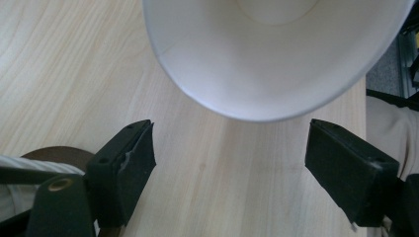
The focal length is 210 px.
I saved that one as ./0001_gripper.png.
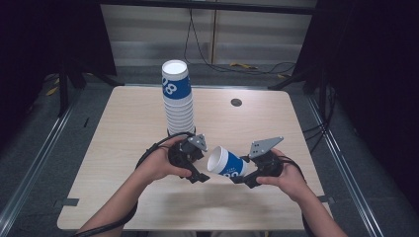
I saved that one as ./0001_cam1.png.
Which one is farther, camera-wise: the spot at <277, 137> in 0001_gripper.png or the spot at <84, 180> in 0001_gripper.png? the spot at <277, 137> in 0001_gripper.png
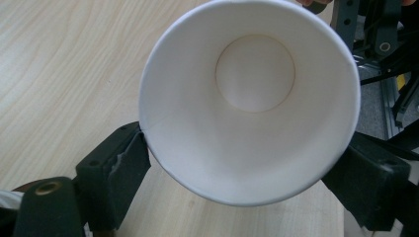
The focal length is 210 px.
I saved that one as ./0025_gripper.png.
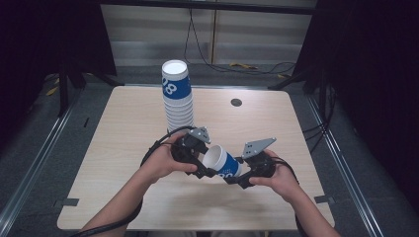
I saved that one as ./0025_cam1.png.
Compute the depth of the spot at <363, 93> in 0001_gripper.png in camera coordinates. 227 mm
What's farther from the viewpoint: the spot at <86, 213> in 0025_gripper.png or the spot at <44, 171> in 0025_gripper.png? the spot at <44, 171> in 0025_gripper.png
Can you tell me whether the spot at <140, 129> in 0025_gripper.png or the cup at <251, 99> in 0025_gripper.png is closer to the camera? the spot at <140, 129> in 0025_gripper.png
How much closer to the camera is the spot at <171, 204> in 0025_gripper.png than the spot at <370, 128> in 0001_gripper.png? 97 mm
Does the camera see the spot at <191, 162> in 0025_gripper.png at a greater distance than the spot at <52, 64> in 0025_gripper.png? no
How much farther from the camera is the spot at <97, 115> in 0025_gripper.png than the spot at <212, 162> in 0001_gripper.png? 33 mm
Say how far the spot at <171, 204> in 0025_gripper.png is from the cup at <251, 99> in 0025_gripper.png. 132 mm
